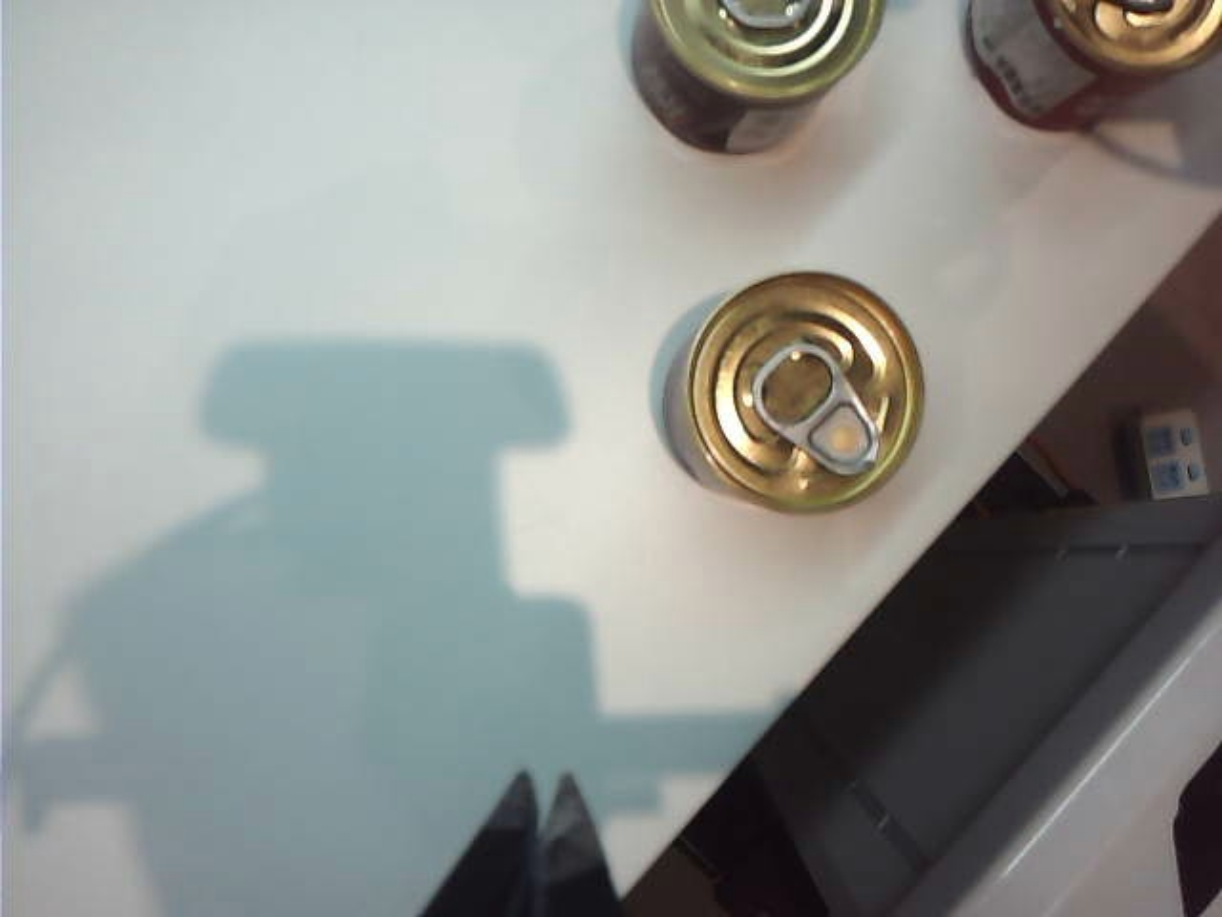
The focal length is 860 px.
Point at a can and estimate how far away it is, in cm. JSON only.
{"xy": [795, 392], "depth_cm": 19.4}
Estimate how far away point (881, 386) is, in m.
0.194
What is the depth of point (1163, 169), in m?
0.241
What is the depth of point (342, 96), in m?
0.216
